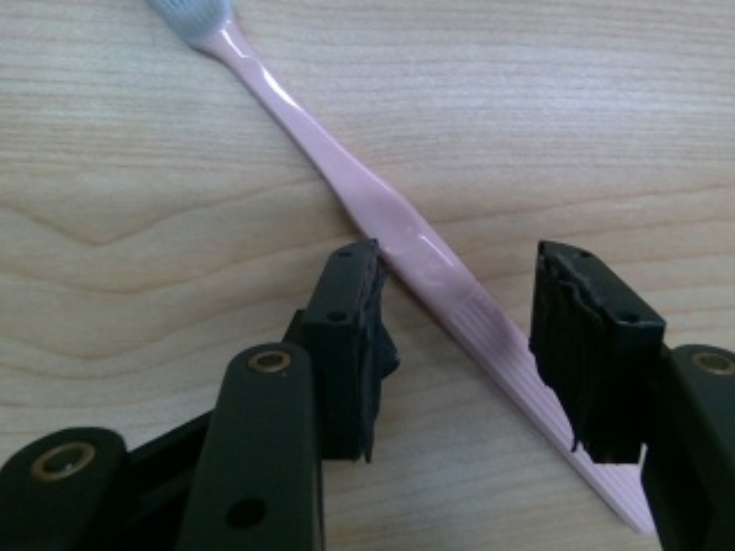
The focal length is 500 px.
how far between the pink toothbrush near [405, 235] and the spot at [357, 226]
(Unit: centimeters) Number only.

1

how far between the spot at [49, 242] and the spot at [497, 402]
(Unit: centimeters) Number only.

10

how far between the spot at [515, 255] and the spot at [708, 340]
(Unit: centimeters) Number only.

6

